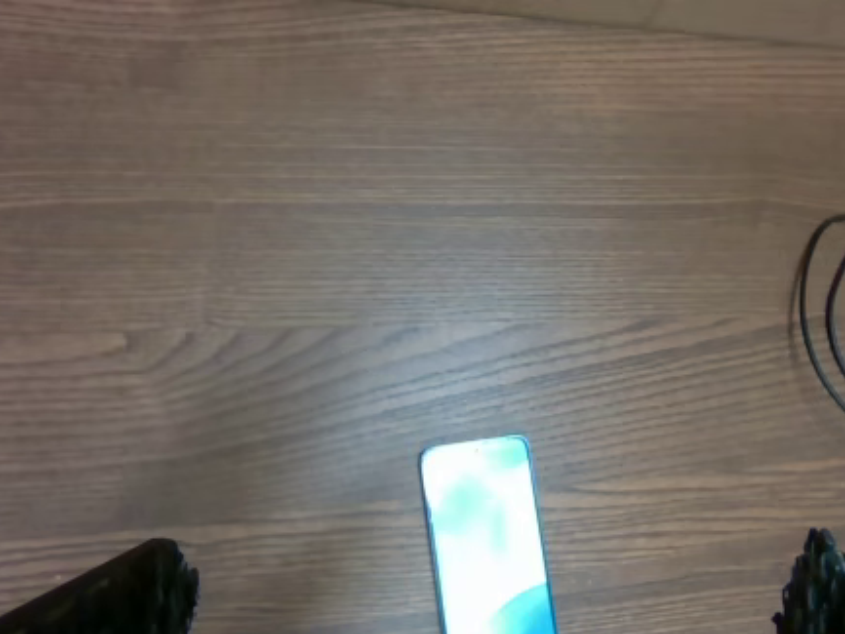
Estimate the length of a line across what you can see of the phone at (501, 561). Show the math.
Physical size ≈ 7.4 cm
Edges: (435, 571), (545, 556)
Size in the image = √((545 − 435)² + (571 − 556)²) = 111 px
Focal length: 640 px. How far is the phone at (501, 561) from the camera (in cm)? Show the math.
Distance from the camera = focal length × physical size ÷ size in the image = 640 × 7.4 ÷ 111 = 42.7 cm
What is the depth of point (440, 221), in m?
0.464
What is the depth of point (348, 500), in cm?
41.5
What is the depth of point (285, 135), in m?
0.448
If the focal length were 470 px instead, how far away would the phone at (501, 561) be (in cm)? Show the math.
Distance from the camera = focal length × physical size ÷ size in the image = 470 × 7.4 ÷ 111 = 31.3 cm
